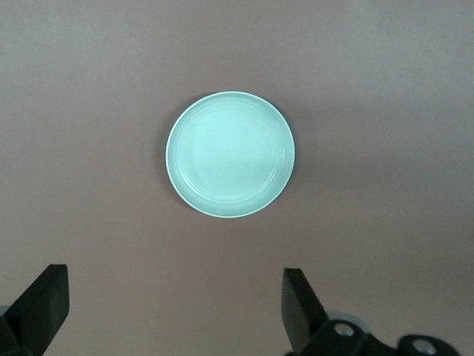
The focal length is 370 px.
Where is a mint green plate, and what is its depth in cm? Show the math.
Position in the image: (230, 145)
Endpoints: (166, 154), (294, 154)
Span in the image = 294 - 166 = 128 px
Real span: about 19.9 cm
Distance from the camera = focal length * real span / span in the image = 370 * 19.9 / 128 = 57.5 cm
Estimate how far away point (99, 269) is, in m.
0.617
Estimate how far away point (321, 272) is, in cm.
63.9
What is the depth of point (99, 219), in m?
0.600
